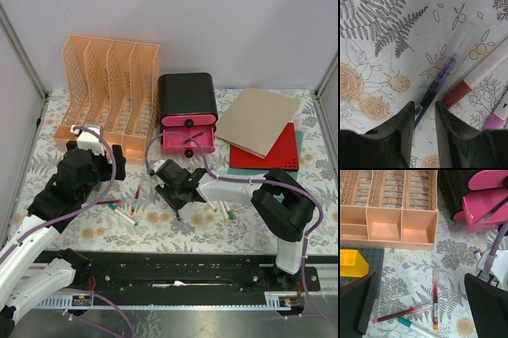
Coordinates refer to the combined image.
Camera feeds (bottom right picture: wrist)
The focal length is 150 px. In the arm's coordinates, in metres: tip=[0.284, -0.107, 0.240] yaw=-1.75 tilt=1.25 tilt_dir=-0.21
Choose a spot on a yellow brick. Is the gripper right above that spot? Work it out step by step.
Yellow brick: pixel (343, 262)
Going straight down, the gripper lands at: (413, 297)
Error right in the image ≈ -0.131 m
Error up in the image ≈ 0.049 m
Image right, in the arm's axes = (cos(yaw), sin(yaw)) = (cos(-1.75), sin(-1.75)) = (-0.178, -0.984)
Image up, in the arm's axes = (-sin(yaw), cos(yaw)) = (0.984, -0.178)
Move = error right × image right + error up × image up = -0.131 × (-0.178, -0.984) + 0.049 × (0.984, -0.178) = (0.072, 0.120) m
Goal = tip + move = (0.284, -0.107) + (0.072, 0.120) = (0.356, 0.013) m
Length of the move = √(0.072² + 0.120²) = 0.140 m
Lined up (within 0.02 m)? 0.140 ≥ 0.02, so no
